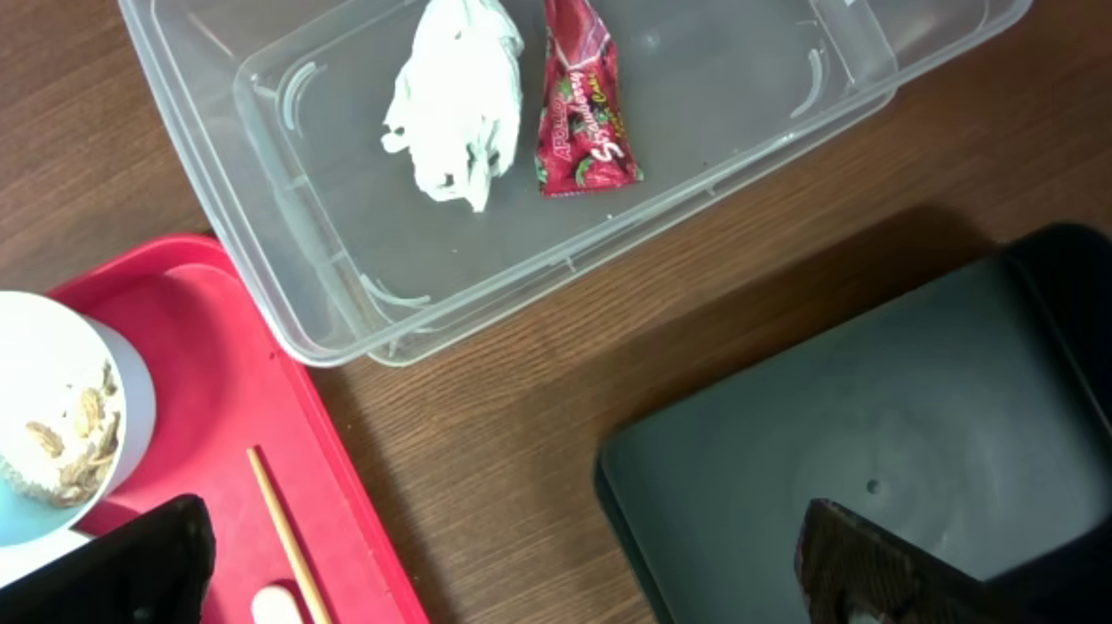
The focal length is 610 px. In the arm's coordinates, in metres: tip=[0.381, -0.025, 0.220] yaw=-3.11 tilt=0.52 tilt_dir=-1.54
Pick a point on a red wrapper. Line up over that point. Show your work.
Red wrapper: at (587, 164)
Spot straight below the gripper: (506, 407)
Offset right in the image: about 0.041 m
Offset up in the image: about 0.124 m
Image right, in the arm's axes = (cos(yaw), sin(yaw)) = (cos(-3.11), sin(-3.11)) = (-1.000, -0.032)
Image up, in the arm's axes = (-sin(yaw), cos(yaw)) = (0.032, -1.000)
Move = offset right * image right + offset up * image up = 0.041 * (-1.000, -0.032) + 0.124 * (0.032, -1.000) = (-0.037, -0.125) m
Goal = tip + move = (0.381, -0.025) + (-0.037, -0.125) = (0.344, -0.150) m
Length of the move = sqrt((-0.037)^2 + (-0.125)^2) = 0.130 m
Lined up before moving (within 0.02 m)? 0.130 >= 0.02, so no
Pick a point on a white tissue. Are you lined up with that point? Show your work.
White tissue: at (458, 91)
Spot straight below the gripper: (506, 407)
Offset right in the image: about -0.024 m
Offset up in the image: about 0.157 m
Image right, in the arm's axes = (cos(yaw), sin(yaw)) = (cos(-3.11), sin(-3.11)) = (-1.000, -0.032)
Image up, in the arm's axes = (-sin(yaw), cos(yaw)) = (0.032, -1.000)
Move = offset right * image right + offset up * image up = -0.024 * (-1.000, -0.032) + 0.157 * (0.032, -1.000) = (0.029, -0.156) m
Goal = tip + move = (0.381, -0.025) + (0.029, -0.156) = (0.410, -0.181) m
Length of the move = sqrt(0.029^2 + (-0.156)^2) = 0.159 m
Lined up (within 0.02 m)? 0.159 >= 0.02, so no
